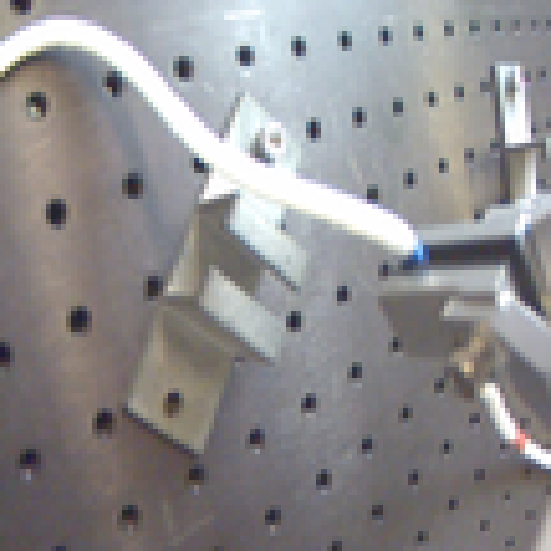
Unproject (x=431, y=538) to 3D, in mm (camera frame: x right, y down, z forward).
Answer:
(75, 95, 239)

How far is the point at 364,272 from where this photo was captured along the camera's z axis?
0.214 m

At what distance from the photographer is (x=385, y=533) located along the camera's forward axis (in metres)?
0.221

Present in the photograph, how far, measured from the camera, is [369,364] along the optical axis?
21.5 centimetres

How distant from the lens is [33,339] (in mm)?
142

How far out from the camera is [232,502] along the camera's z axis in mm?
178

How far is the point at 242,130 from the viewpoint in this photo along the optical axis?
179mm

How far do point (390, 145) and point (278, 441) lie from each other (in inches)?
4.12

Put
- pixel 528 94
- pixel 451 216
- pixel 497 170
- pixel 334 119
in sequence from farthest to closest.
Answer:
pixel 528 94 → pixel 497 170 → pixel 451 216 → pixel 334 119

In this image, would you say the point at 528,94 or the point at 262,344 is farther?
the point at 528,94

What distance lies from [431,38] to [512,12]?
0.091 m

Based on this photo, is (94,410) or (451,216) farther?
(451,216)

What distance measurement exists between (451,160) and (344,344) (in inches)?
3.70

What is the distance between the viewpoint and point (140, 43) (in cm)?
16.1

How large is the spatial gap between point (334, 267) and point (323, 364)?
2.8 cm

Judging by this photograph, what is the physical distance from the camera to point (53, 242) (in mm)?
146

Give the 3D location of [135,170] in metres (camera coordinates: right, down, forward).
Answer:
(-0.043, -0.024, 0.160)
